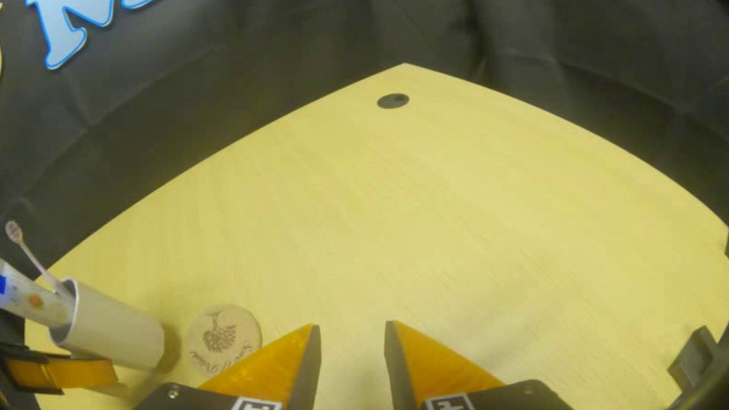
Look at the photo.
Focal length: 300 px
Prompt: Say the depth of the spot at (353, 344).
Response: 8.4 inches

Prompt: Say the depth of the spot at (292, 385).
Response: 3.4 inches

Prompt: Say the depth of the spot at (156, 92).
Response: 16.1 inches

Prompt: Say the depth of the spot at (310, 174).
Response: 15.5 inches

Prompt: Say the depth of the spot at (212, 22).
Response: 15.1 inches

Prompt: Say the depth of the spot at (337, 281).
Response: 10.3 inches

